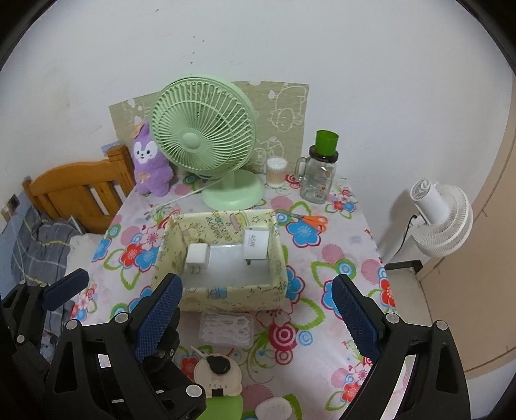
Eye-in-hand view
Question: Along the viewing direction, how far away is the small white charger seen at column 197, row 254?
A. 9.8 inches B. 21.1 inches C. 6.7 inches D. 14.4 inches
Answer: D. 14.4 inches

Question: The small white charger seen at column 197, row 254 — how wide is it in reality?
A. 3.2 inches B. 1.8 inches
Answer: B. 1.8 inches

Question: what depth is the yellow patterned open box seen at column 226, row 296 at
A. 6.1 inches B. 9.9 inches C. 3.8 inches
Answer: B. 9.9 inches

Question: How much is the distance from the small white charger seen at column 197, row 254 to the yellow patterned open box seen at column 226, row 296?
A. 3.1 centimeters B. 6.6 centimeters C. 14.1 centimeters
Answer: C. 14.1 centimeters

